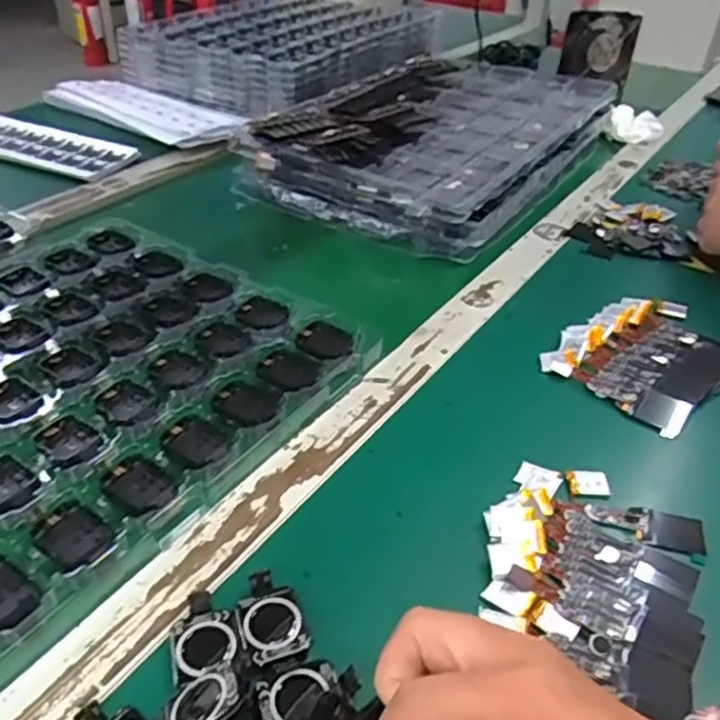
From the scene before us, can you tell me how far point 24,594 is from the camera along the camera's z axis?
0.351 m

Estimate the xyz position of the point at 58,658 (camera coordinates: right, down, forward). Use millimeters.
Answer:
(-149, 147, 333)

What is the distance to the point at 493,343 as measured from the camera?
55.8 centimetres

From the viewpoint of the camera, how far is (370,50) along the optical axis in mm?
1136

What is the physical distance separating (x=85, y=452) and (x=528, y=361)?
33.5 cm

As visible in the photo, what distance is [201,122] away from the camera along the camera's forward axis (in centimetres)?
90.4

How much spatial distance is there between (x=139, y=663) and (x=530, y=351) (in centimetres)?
36.3

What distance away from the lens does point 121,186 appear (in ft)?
2.579

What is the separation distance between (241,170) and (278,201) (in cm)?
6.3

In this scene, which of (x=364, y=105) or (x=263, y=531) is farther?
(x=364, y=105)

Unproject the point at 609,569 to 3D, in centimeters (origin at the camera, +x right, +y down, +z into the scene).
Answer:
(13.9, 11.6, 37.6)

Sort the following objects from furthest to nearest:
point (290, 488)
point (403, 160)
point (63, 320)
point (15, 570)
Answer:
point (403, 160)
point (63, 320)
point (290, 488)
point (15, 570)

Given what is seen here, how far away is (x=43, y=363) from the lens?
1.653 feet

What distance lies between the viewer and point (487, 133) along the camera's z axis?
2.749 feet

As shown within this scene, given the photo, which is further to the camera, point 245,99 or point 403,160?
point 245,99

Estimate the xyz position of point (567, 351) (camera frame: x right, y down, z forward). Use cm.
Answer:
(16.3, -0.6, 53.3)

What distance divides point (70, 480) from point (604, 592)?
12.54 inches

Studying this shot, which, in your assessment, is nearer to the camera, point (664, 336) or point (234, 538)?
point (234, 538)

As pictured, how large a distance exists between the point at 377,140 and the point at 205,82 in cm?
39.6

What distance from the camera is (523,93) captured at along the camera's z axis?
3.084 feet

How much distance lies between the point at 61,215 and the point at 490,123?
51.9cm

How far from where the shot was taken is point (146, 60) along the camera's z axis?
41.76 inches

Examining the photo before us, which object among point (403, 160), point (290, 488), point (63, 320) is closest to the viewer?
point (290, 488)
